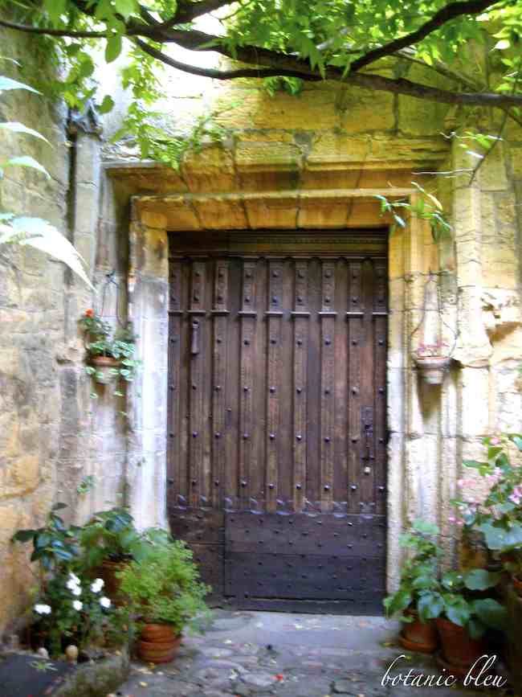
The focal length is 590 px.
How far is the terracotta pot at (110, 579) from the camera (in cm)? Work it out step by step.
Endpoints: (117, 560), (117, 605)
Physical span ≈ 20.7 cm
Span in pixels = 605 − 560 = 45 px
Depth = focal length × physical span ÷ span in pixels = 590 × 20.7 ÷ 45 = 271.4 cm
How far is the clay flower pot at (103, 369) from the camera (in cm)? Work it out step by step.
Endpoints: (90, 363), (120, 363)
Physical span ≈ 14.6 cm
Span in pixels = 120 − 90 = 30 px
Depth = focal length × physical span ÷ span in pixels = 590 × 14.6 ÷ 30 = 287.1 cm
